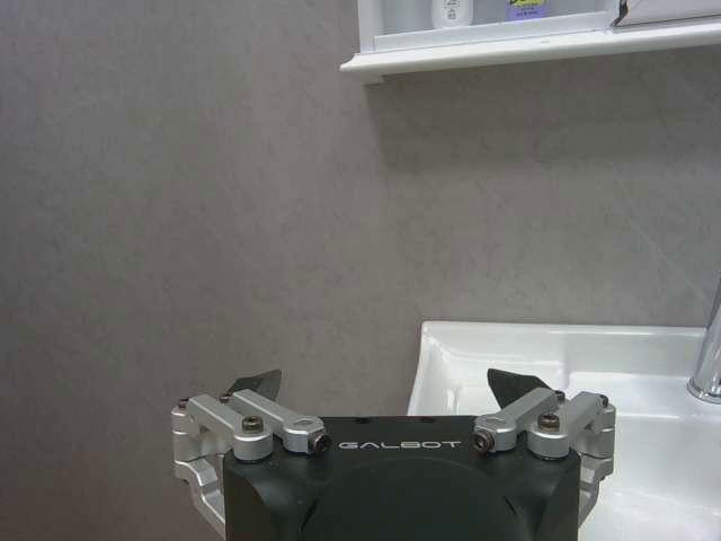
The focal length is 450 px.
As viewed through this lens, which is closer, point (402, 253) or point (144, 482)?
point (402, 253)

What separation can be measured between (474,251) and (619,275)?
0.684ft

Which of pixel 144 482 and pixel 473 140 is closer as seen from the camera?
pixel 473 140

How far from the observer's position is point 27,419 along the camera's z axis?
1.011 meters

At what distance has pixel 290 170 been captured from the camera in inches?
27.40

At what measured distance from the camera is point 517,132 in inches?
23.92

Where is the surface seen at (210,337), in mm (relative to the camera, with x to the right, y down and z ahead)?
(-291, 116, 832)

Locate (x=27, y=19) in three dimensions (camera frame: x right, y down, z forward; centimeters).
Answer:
(-54.7, -41.6, 71.0)

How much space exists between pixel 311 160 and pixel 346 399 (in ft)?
1.405

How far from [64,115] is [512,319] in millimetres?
825

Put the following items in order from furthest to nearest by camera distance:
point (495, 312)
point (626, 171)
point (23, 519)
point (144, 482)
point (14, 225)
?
point (23, 519) → point (144, 482) → point (14, 225) → point (495, 312) → point (626, 171)

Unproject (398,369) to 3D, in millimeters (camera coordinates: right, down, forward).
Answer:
(59, 162, 767)

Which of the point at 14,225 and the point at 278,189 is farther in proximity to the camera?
the point at 14,225

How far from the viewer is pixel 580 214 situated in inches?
24.56

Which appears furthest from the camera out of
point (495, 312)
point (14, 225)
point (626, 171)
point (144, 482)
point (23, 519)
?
point (23, 519)

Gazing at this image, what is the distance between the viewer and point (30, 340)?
0.929 m

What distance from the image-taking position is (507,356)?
67.4 centimetres

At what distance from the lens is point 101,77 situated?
71.4 centimetres

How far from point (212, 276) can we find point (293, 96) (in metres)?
0.342

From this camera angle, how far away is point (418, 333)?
0.736 meters

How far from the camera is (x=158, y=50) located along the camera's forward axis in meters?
0.680

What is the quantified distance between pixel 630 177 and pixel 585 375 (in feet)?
0.951

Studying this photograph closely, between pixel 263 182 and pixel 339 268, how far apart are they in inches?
7.36
